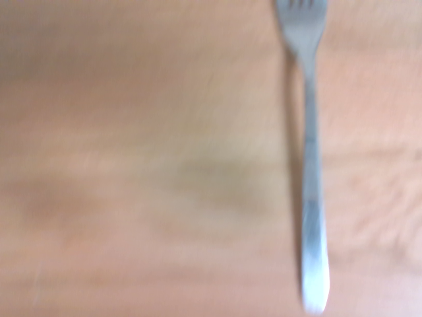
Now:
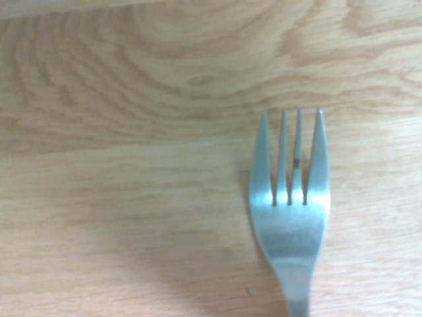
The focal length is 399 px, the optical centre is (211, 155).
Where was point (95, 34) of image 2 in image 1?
out of view
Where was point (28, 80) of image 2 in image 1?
out of view
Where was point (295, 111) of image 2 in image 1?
out of view
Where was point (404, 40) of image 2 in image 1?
out of view
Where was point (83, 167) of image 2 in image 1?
out of view
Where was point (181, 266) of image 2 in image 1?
[164, 67]
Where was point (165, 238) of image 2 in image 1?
[153, 48]
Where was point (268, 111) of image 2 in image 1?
out of view
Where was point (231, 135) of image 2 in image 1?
out of view
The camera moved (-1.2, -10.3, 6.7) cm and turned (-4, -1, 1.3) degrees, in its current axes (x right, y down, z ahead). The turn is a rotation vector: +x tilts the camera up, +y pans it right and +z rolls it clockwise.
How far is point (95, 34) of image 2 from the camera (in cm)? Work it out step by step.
In image 1: out of view, so can't triangulate
Depth ≈ 14.5 cm
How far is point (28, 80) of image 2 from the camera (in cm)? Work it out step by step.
In image 1: out of view, so can't triangulate
Depth ≈ 14.6 cm
